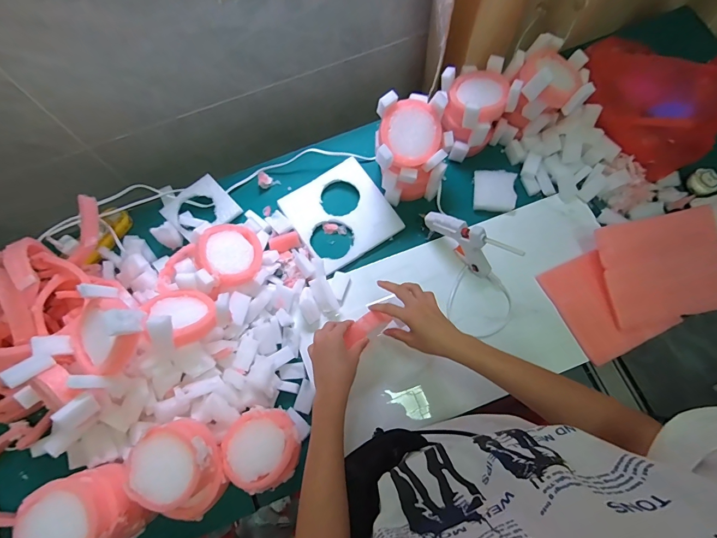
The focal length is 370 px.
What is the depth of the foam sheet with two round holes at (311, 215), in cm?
69.0
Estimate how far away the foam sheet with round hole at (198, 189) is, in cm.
69.0
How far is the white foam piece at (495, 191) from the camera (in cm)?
69.2
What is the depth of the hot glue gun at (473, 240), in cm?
62.0
